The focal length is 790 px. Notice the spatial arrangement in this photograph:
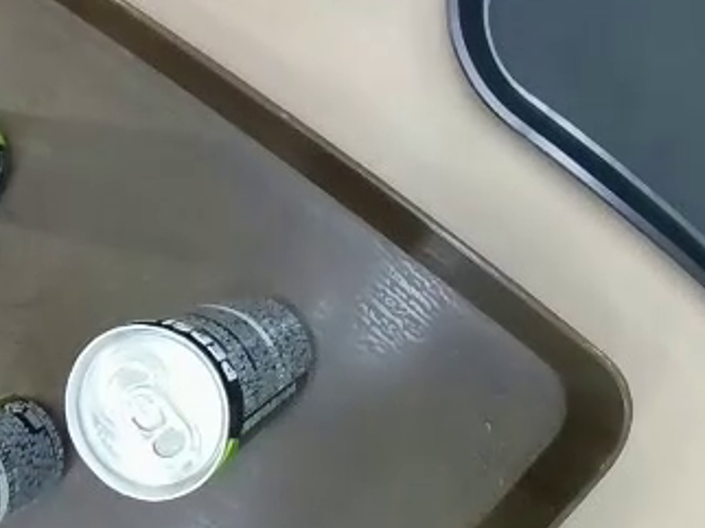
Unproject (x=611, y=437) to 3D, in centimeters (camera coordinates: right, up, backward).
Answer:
(10.2, -6.5, -29.3)

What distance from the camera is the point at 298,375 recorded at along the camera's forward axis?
31.5cm

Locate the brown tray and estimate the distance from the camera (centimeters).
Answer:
(441, 360), 32.1 centimeters

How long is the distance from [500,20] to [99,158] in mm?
181

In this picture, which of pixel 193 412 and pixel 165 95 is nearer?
pixel 193 412

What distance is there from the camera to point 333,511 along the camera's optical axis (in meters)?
0.332

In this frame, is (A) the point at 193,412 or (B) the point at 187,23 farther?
(B) the point at 187,23

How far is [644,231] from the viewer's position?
30.3 cm

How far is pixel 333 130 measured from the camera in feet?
1.070

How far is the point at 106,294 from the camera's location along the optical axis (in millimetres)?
341

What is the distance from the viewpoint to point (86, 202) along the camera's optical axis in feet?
1.112

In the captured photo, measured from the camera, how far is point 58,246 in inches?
13.48

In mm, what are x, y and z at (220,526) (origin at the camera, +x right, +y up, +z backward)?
(-59, -118, -340)

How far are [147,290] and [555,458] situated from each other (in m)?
0.187

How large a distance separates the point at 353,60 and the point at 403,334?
11.4 centimetres

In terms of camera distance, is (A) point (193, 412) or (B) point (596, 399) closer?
(A) point (193, 412)

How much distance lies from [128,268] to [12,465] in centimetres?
9.9

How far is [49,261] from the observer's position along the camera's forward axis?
0.344 m
